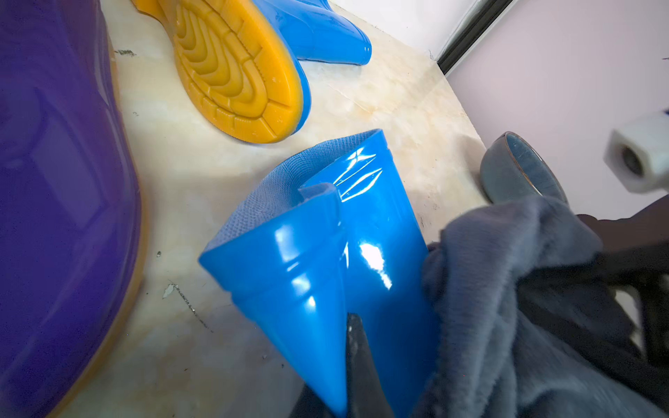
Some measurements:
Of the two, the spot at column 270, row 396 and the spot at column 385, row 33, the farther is the spot at column 385, row 33.
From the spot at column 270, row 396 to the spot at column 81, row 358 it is 9 centimetres.
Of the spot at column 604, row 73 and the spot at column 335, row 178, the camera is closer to the spot at column 335, row 178.
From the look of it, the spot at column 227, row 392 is 12 centimetres from the camera.
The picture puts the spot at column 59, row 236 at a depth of 9 centimetres.
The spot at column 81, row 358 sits 8 centimetres from the camera.
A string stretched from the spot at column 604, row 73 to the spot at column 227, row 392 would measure 68 centimetres.
